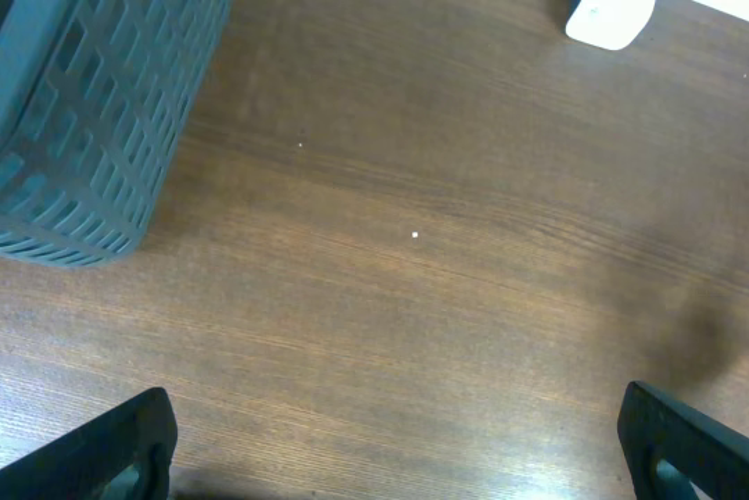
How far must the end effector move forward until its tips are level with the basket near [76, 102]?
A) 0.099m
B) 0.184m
B
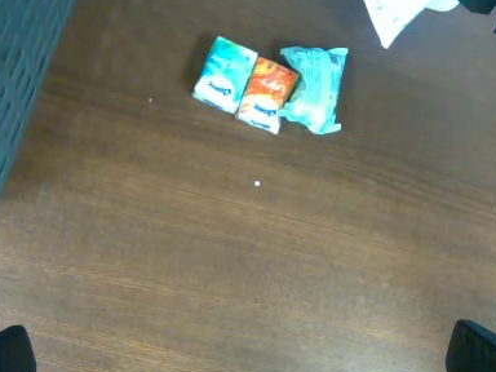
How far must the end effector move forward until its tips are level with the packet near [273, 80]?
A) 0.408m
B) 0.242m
A
